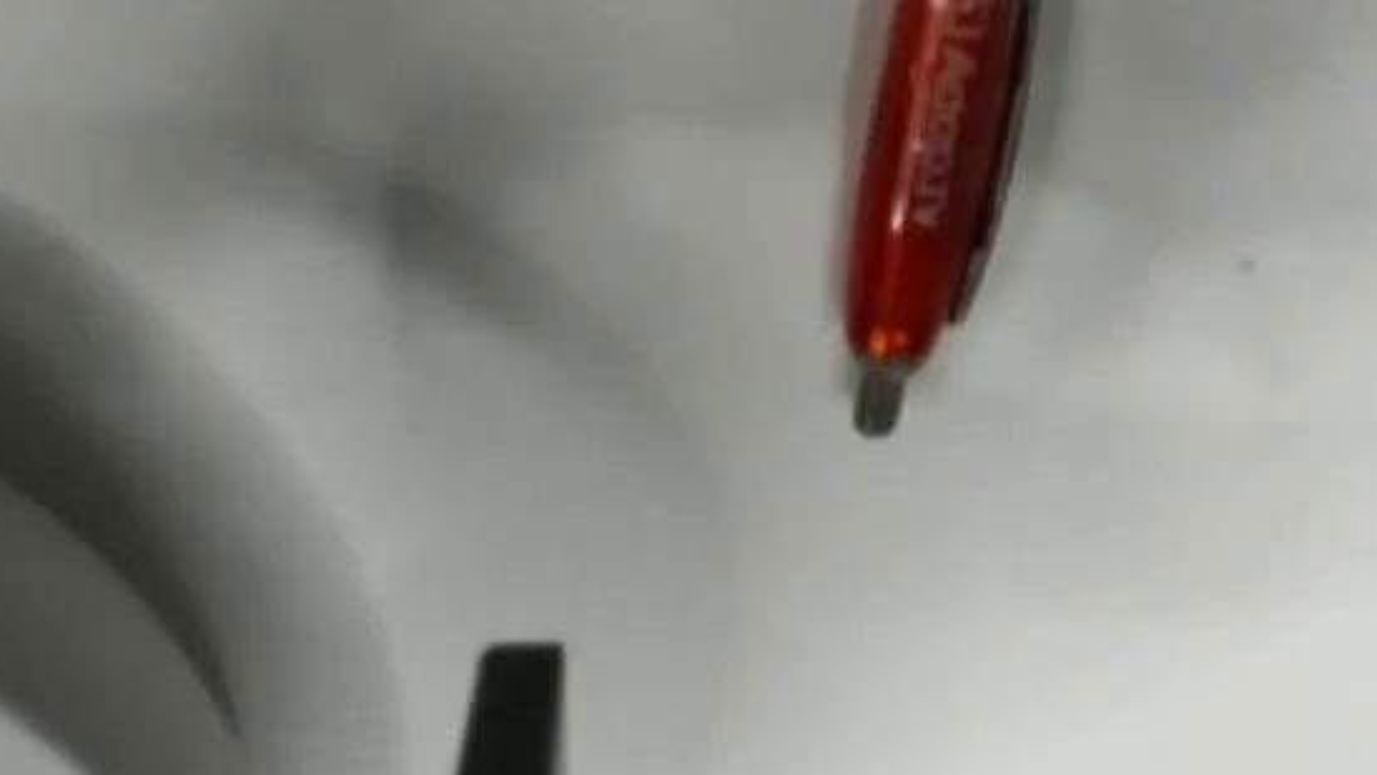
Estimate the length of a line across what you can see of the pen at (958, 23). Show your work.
Real size ≈ 1.5 cm
Opposite edges: (894, 11), (1032, 37)
Size in the image = sqrt((1032 - 894)^2 + (37 - 11)^2) = 140 px
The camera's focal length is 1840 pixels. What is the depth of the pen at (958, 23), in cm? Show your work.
Depth = focal length * real size / size in the image = 1840 * 1.5 / 140 = 19.7 cm
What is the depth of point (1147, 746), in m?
0.259
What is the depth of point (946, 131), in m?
0.199
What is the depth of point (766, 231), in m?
0.216
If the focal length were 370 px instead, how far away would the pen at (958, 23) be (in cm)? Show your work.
Depth = focal length * real size / size in the image = 370 * 1.5 / 140 = 4.0 cm
